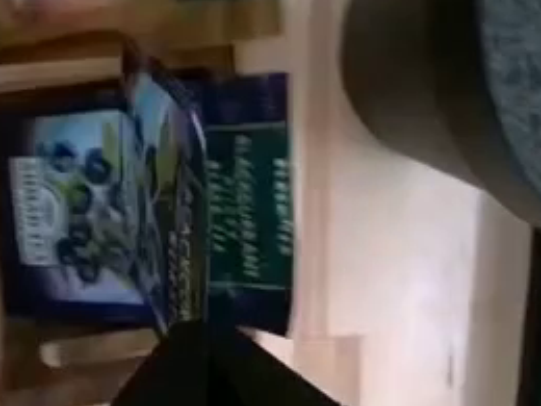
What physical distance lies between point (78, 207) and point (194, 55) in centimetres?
4.8

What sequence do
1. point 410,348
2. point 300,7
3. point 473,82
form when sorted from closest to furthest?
point 473,82 → point 300,7 → point 410,348

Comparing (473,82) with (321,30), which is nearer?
(473,82)

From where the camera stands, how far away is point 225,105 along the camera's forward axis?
16.7cm

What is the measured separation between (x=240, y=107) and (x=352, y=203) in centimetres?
9.6

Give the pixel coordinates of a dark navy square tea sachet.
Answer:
(167,215)

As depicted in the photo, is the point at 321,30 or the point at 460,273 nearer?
the point at 321,30

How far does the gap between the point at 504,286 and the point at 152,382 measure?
22.7 cm

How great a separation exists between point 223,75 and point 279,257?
0.154 ft

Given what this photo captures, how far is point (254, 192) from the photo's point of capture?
17.0 cm

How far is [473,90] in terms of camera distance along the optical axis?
0.158 m

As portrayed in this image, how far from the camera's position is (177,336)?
0.097 meters

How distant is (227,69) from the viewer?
169mm

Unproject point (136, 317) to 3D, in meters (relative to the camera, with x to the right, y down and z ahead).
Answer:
(-0.035, 0.030, 0.174)

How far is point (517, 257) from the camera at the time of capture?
0.282 m

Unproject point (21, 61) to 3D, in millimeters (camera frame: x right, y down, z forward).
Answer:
(-63, -36, 166)

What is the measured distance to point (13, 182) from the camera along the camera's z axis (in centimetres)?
16.6

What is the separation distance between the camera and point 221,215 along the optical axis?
16.8 cm
